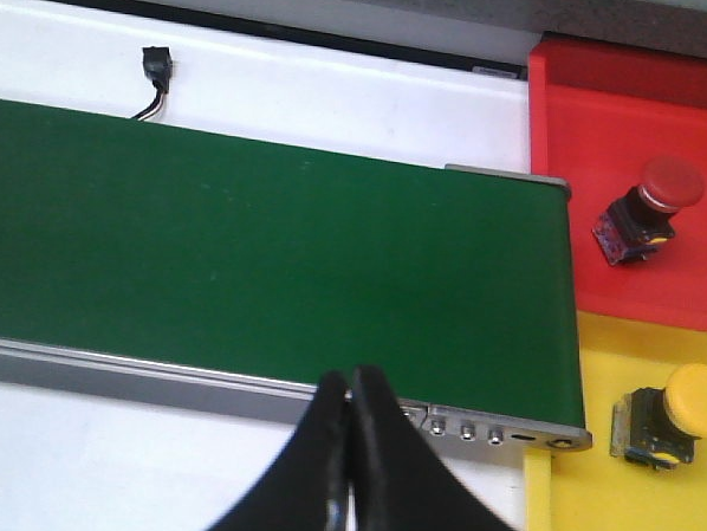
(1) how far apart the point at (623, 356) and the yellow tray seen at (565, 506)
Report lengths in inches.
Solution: A straight line from the point at (623, 356) to the yellow tray seen at (565, 506) would be 4.1 in long.
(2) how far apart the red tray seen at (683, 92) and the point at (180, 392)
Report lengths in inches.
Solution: A straight line from the red tray seen at (683, 92) to the point at (180, 392) would be 18.1 in long.
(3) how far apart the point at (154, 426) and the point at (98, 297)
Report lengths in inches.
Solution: A straight line from the point at (154, 426) to the point at (98, 297) would be 3.4 in long.
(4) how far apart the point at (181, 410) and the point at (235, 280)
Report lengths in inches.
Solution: A straight line from the point at (181, 410) to the point at (235, 280) would be 3.6 in long.
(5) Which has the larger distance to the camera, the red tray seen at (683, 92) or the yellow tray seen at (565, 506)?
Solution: Ranking the red tray seen at (683, 92) and the yellow tray seen at (565, 506) by depth, the farther comes out as the red tray.
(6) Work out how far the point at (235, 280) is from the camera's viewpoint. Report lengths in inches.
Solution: The point at (235, 280) appears at a camera distance of 12.1 in.
